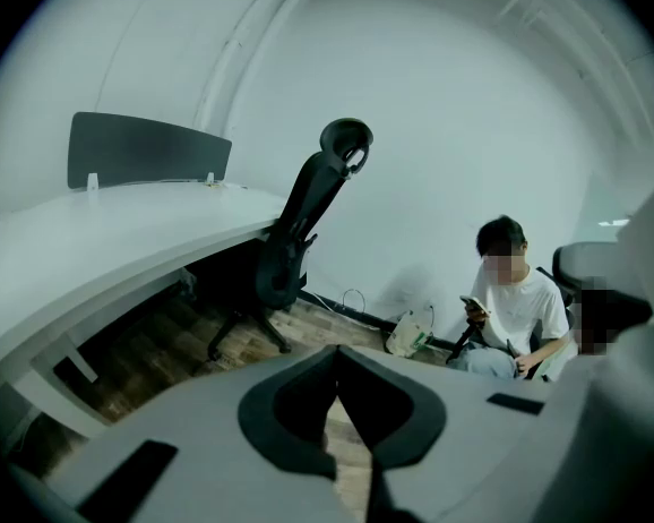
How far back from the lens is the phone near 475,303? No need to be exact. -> approx. 49 cm
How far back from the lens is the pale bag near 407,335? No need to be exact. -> approx. 104 cm
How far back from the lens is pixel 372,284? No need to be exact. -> approx. 125 cm
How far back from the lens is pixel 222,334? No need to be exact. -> approx. 79 cm
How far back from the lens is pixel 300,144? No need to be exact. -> approx. 95 cm
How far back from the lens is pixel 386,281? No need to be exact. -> approx. 122 cm
